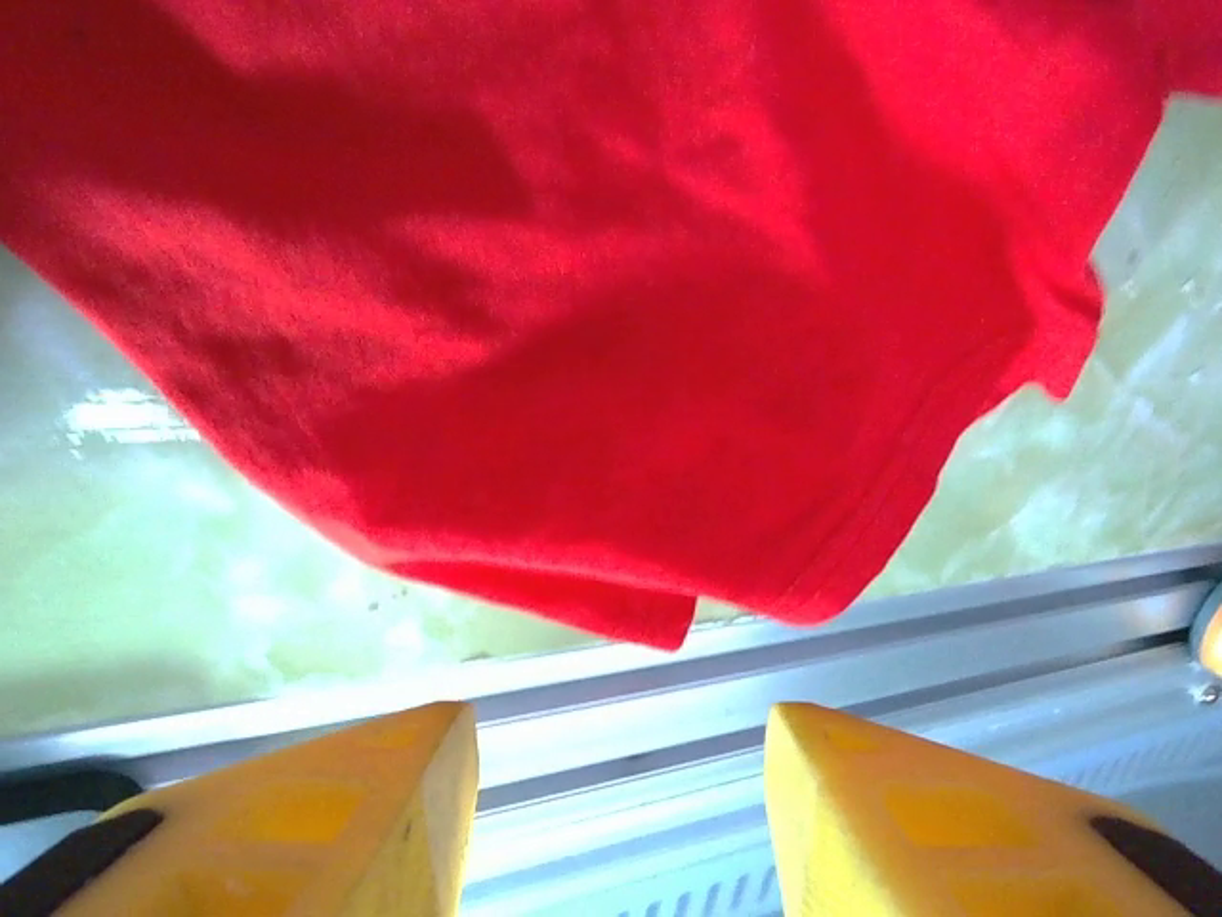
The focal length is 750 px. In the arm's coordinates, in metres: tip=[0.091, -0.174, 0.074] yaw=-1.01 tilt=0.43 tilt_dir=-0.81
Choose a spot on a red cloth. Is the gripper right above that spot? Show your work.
Red cloth: pixel (613, 310)
Where the gripper would land: (496, 494)
Offset right in the image ≈ 0.026 m
Offset up in the image ≈ 0.033 m
Image right, in the arm's axes = (cos(yaw), sin(yaw)) = (cos(-1.01), sin(-1.01)) = (0.532, -0.847)
Image up, in the arm's axes = (-sin(yaw), cos(yaw)) = (0.847, 0.532)
Move = offset right · image right + offset up · image up = 0.026 · (0.532, -0.847) + 0.033 · (0.847, 0.532) = (0.042, -0.004) m
Goal = tip + move = (0.091, -0.174) + (0.042, -0.004) = (0.133, -0.178) m
Distance to move = √(0.042² + (-0.004)²) = 0.042 m
Lined up (within 0.02 m)? 0.042 ≥ 0.02, so no
